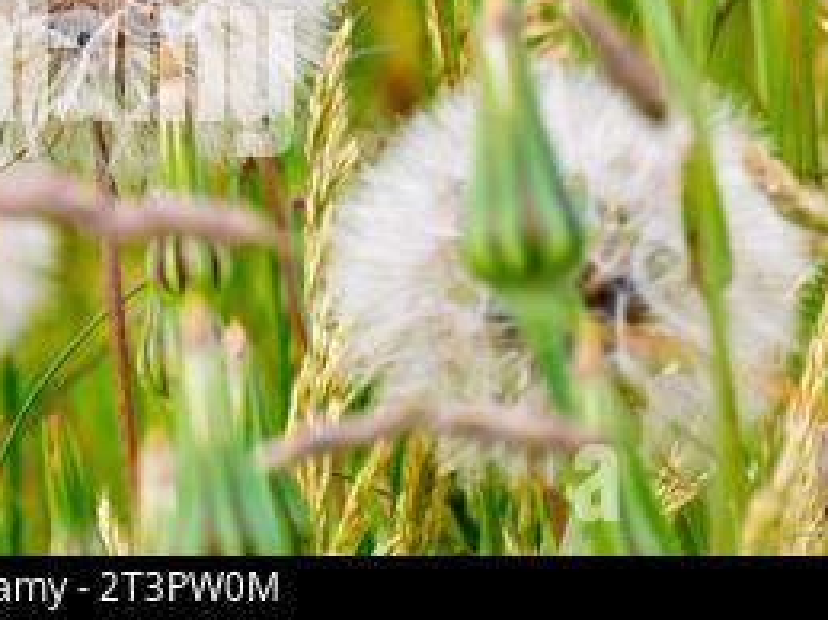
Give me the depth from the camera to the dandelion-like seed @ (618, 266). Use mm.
That's 665 mm.
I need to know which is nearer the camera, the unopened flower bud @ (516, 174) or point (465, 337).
The closer one is the unopened flower bud @ (516, 174).
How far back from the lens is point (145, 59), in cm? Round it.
73 cm from the camera.
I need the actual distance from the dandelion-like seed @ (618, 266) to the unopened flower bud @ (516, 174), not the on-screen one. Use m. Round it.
Around 0.10 m, point to point.
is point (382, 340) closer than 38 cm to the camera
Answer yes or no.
no
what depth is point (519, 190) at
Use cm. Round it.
Its depth is about 57 cm.
